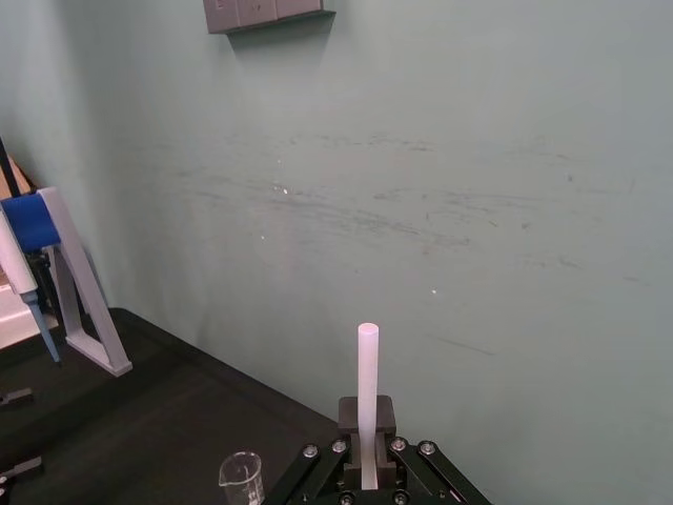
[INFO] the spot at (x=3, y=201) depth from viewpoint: 20.2 in
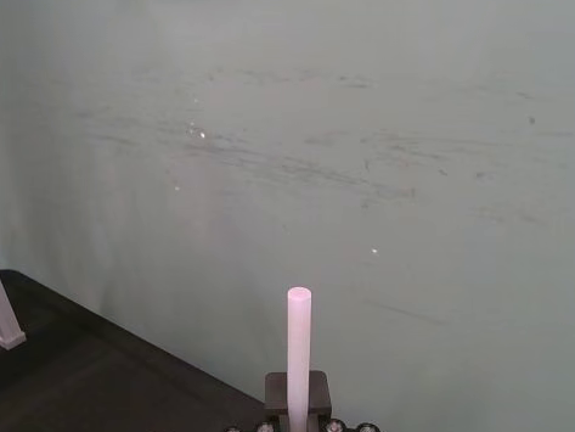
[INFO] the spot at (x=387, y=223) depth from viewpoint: 26.2 in
